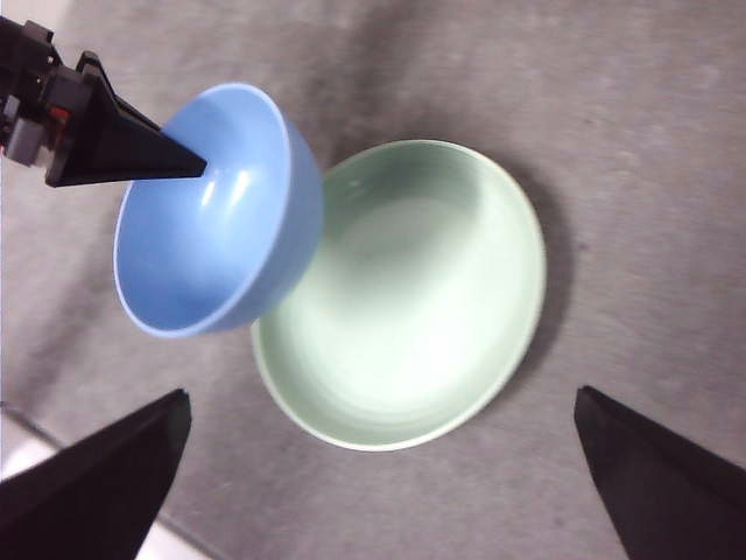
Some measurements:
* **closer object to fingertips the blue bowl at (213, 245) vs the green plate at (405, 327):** green plate
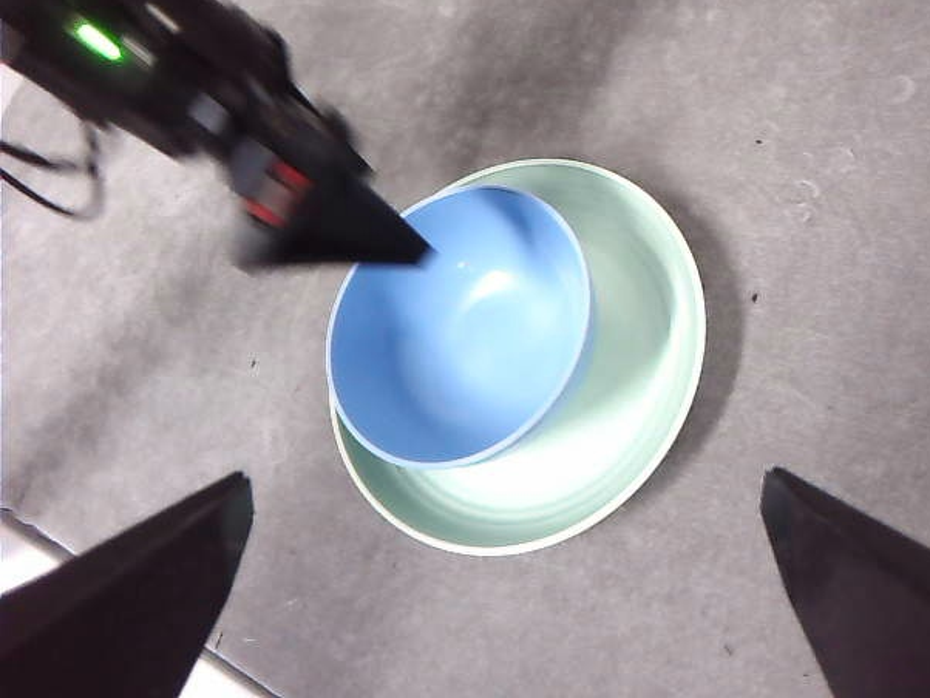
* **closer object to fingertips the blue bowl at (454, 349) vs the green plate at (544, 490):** green plate
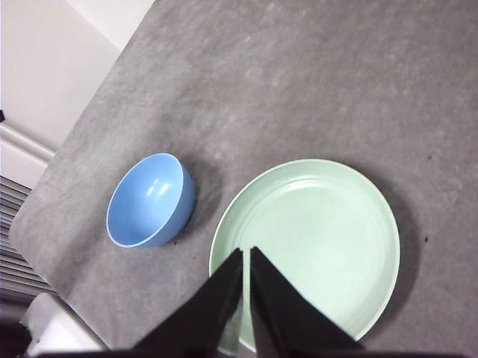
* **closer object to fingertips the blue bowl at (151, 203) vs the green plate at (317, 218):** green plate
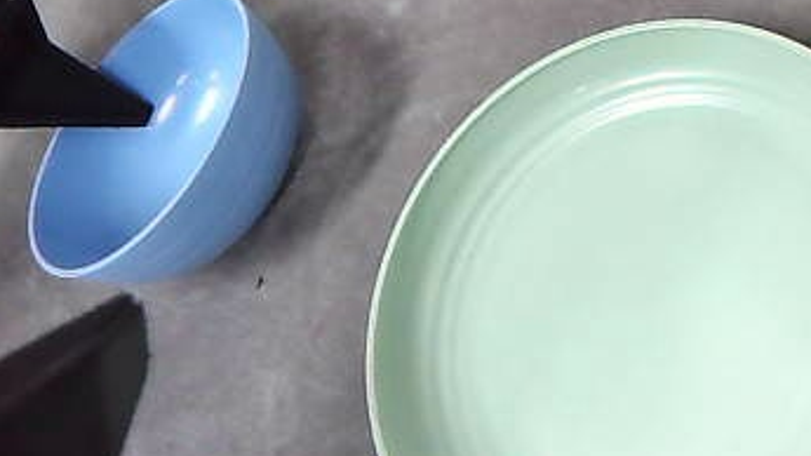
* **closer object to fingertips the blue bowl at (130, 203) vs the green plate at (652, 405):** green plate
